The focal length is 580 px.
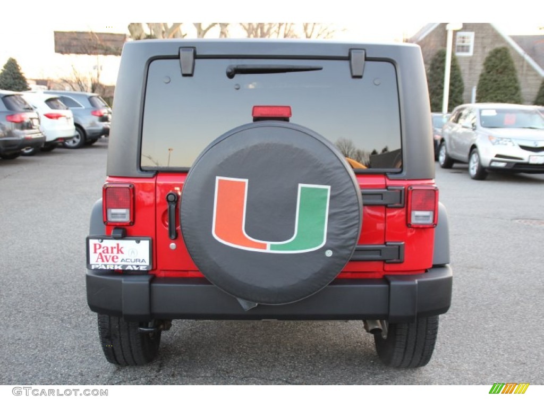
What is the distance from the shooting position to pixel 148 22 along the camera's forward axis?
31.9 meters

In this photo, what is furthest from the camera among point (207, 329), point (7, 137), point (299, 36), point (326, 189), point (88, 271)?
point (299, 36)

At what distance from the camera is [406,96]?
9.88 ft

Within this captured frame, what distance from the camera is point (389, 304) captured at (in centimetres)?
298

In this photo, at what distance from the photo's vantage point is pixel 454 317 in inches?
177

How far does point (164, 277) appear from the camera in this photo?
308cm

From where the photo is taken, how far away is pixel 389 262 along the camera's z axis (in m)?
3.08

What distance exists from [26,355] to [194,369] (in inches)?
43.3

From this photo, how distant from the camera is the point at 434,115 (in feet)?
64.3

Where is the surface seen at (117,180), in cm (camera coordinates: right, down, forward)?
(-82, -12, 307)

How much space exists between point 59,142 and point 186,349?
15.8m

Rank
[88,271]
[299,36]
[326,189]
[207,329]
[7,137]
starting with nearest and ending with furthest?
[326,189]
[88,271]
[207,329]
[7,137]
[299,36]

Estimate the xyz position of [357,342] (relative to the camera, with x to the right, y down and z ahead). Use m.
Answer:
(0.59, 0.96, 3.99)

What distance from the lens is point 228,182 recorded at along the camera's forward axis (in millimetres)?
2672

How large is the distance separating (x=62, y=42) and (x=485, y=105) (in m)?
28.5

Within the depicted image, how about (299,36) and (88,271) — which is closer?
(88,271)

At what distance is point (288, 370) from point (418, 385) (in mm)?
771

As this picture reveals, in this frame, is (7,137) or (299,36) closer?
(7,137)

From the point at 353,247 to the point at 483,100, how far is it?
33995mm

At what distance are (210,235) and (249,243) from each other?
0.63 feet

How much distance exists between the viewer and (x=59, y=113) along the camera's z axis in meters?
16.9

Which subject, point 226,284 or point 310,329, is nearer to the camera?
point 226,284

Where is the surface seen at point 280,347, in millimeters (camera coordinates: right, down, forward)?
(59, 965, 3867)
